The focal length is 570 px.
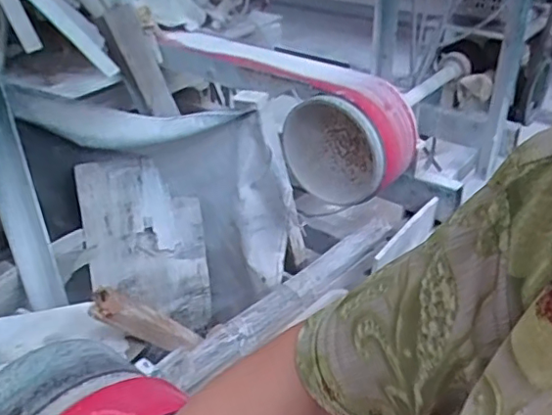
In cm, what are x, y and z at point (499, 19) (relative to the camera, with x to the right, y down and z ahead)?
(66.3, -55.8, 170.0)

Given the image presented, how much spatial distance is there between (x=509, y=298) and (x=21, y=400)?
21.15 inches

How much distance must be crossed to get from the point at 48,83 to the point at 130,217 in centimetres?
37.3

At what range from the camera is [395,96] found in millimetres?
1386

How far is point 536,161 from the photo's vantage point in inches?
8.80

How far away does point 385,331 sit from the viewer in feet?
0.926

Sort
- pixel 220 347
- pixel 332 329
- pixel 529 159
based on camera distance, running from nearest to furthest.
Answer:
pixel 529 159, pixel 332 329, pixel 220 347

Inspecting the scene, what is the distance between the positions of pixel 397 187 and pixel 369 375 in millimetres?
1340

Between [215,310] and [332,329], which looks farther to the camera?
[215,310]

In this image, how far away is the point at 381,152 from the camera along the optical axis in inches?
51.61

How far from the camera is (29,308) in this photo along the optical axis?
1.077 metres

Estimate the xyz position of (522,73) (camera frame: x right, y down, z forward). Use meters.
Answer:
(0.772, -0.419, 1.799)

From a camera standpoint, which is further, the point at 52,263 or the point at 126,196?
the point at 126,196

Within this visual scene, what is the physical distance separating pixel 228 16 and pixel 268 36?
0.327 m

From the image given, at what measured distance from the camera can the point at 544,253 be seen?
217 millimetres

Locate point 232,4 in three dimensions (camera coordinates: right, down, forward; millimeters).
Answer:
(-146, -679, 1918)

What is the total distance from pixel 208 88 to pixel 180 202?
0.617 m

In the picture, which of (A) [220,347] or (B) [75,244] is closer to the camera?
(B) [75,244]

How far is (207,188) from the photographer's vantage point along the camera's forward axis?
1381 millimetres

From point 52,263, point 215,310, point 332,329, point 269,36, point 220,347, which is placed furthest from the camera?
point 269,36

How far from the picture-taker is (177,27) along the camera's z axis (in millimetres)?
1563

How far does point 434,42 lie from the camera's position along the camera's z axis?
172.3cm

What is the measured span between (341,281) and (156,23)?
826mm
